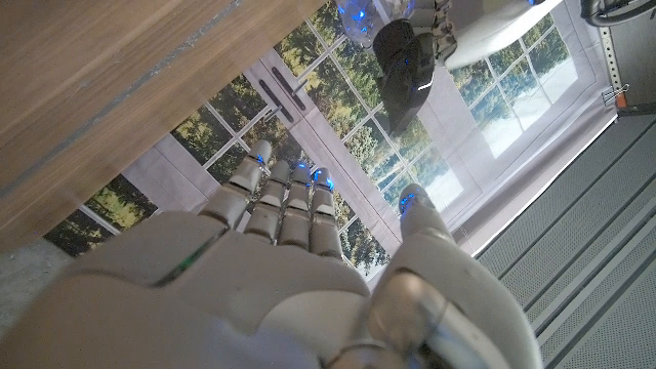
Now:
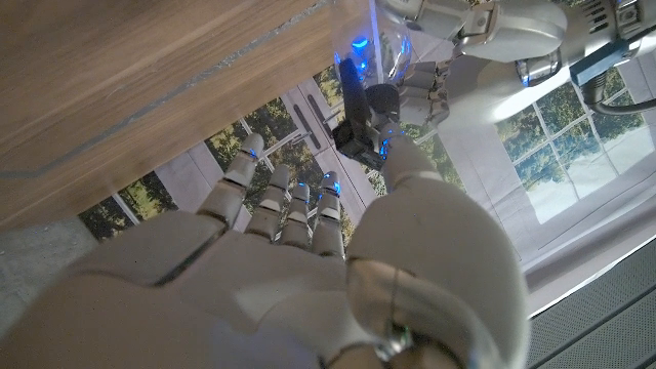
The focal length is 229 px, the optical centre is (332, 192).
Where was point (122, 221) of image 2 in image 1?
[98, 233]
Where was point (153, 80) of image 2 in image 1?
[116, 72]
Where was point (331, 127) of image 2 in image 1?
[301, 98]
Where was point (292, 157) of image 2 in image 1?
[267, 134]
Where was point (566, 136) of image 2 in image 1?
[510, 76]
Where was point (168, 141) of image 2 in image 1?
[134, 139]
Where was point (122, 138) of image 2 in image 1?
[87, 142]
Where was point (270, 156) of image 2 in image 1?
[244, 137]
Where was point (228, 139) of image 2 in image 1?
[196, 127]
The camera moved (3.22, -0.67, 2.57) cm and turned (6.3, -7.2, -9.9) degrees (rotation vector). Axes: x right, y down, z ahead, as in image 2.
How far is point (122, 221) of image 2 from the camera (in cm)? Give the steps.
In image 1: (98, 233)
Lens distortion: small
Corrected for the turn = (98, 233) rotated by (-6.3, 7.2, 9.9) degrees = (142, 218)
Parallax in x = 142 − 122 = 20 px
Pixels from centre = 142 − 332 = -190 px
Depth = (focal length × move right − pixels from centre × move ahead) ÷ parallax = (229 × 3.22 − (-190) × 2.57) ÷ 20 = (737.38 − (-488.3)) ÷ 20 = 1225.68 ÷ 20 = 61.3 cm
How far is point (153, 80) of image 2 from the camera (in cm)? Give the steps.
In image 1: (116, 72)
Lens distortion: small, but non-square pixels can throw off triangulation
Estimated depth ≈ 29.9 cm
